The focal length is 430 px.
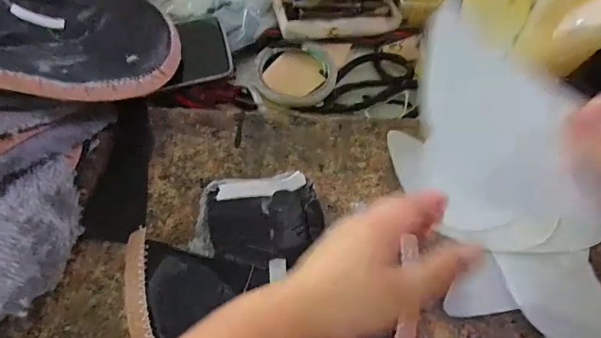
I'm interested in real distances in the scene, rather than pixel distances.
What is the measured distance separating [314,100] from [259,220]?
0.582 feet

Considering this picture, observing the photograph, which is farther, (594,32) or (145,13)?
(145,13)

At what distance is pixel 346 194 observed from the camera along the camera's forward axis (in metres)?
0.39

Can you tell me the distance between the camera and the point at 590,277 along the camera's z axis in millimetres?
347

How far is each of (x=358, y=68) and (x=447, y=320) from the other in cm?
29.4

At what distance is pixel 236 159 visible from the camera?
0.41m

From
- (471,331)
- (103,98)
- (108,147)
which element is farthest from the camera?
(108,147)

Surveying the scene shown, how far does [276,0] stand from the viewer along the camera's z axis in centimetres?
51.2

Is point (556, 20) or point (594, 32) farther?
point (594, 32)

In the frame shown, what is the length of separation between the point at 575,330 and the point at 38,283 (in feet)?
1.38

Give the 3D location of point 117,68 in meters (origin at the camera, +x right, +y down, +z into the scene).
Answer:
(-0.176, -0.097, 0.409)

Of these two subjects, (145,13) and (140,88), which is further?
(145,13)

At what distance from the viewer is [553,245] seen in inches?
14.20

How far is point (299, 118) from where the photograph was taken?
43.6cm

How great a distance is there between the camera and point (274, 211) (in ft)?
1.13

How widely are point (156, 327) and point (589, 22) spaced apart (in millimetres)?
442

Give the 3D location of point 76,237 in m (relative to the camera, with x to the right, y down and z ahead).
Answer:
(-0.190, 0.058, 0.362)

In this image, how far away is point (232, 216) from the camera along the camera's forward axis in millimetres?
337

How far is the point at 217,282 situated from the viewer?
33.3 centimetres

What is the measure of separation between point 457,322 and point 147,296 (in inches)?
9.37

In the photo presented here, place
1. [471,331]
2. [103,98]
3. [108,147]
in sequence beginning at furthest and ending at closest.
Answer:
1. [108,147]
2. [103,98]
3. [471,331]

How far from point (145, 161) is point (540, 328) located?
14.51 inches

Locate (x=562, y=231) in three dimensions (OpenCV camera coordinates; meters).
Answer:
(0.224, 0.053, 0.366)
